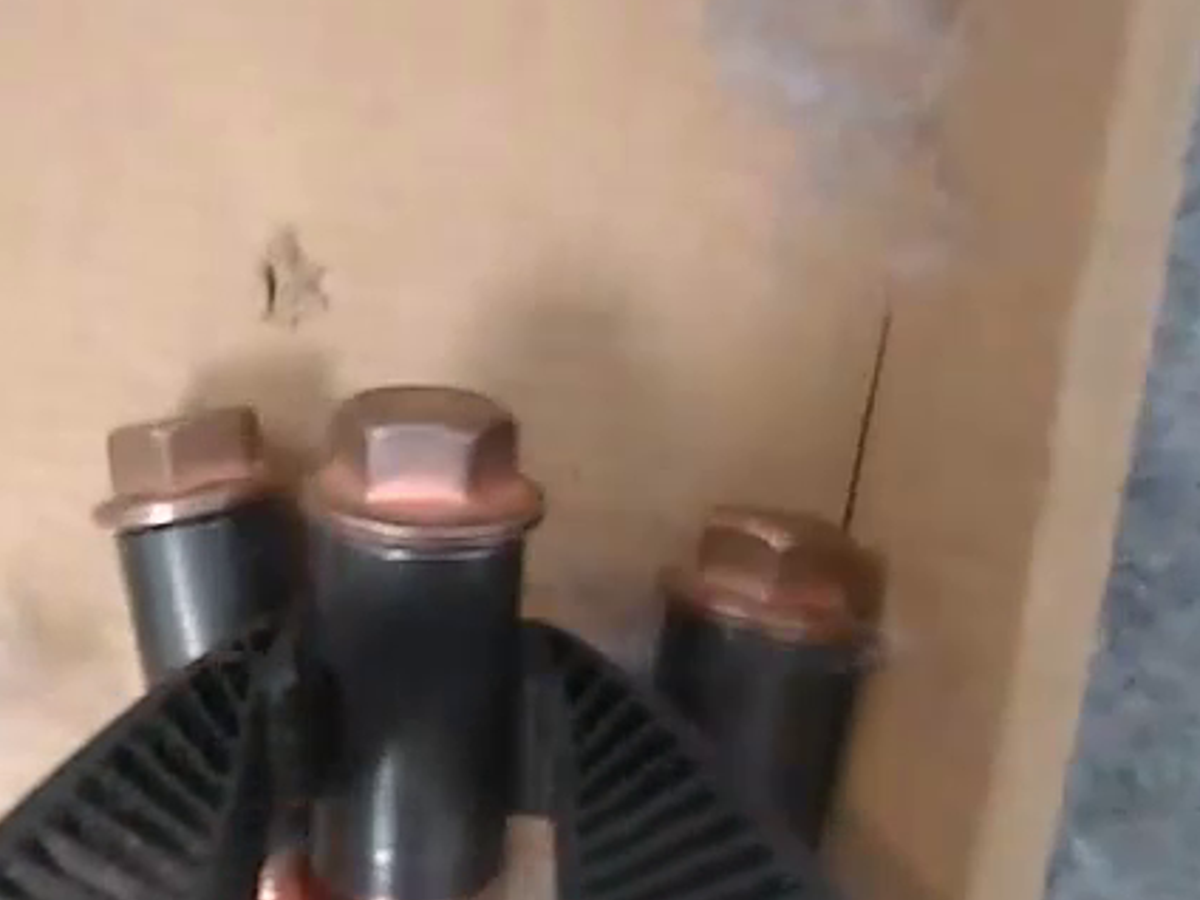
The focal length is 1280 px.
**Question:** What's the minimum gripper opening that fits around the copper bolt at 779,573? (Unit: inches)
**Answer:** 0.6 in

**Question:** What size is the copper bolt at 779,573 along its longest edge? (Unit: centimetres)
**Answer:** 2.3 cm

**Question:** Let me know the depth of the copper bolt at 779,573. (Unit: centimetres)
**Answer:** 14.2 cm

